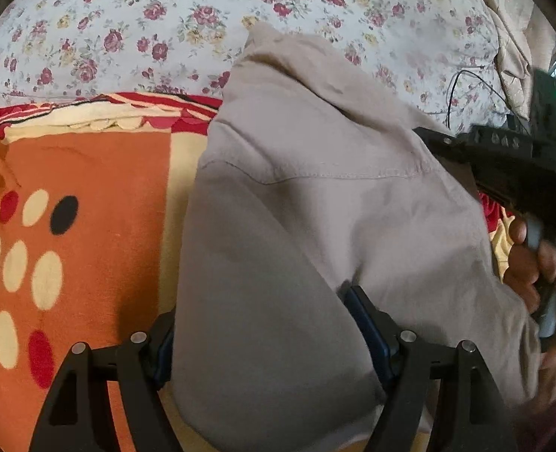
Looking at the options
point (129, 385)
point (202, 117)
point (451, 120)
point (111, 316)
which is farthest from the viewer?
point (451, 120)

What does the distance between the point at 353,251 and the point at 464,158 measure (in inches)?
4.77

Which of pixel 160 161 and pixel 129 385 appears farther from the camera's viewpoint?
pixel 160 161

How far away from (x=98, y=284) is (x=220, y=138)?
116mm

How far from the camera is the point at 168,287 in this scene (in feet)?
0.394

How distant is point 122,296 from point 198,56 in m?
0.243

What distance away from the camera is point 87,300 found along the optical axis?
0.305ft

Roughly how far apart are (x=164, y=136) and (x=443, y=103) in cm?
46.0

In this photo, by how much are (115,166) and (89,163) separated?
2.8 centimetres

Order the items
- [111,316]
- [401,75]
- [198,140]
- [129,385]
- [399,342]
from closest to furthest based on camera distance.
[129,385] < [399,342] < [111,316] < [198,140] < [401,75]

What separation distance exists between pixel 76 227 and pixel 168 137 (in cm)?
11.9

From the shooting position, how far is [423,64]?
268 millimetres

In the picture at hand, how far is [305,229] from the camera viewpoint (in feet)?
0.389

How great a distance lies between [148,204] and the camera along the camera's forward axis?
5.59 inches

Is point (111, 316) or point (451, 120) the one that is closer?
point (111, 316)

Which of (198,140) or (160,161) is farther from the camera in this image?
(198,140)

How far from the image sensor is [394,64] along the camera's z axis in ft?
0.842

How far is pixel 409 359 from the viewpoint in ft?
0.188

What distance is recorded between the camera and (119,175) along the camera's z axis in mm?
144

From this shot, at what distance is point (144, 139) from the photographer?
17.6 cm

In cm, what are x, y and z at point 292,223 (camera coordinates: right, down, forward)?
(0.8, -0.2, 11.9)

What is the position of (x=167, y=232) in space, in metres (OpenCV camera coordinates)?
(-0.072, 0.004, 0.138)

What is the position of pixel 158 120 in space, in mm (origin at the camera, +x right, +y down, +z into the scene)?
(-122, -109, 196)
